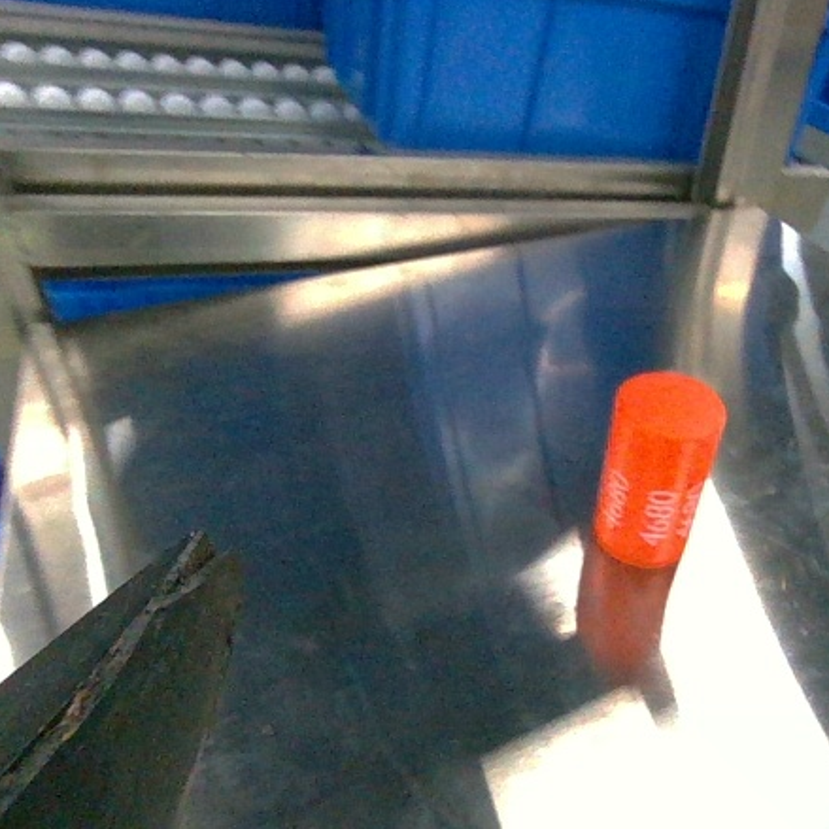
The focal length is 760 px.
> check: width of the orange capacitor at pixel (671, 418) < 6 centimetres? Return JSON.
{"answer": true}
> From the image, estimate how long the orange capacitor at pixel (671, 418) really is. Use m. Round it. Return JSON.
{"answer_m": 0.09}
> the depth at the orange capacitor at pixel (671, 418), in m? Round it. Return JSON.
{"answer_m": 0.32}
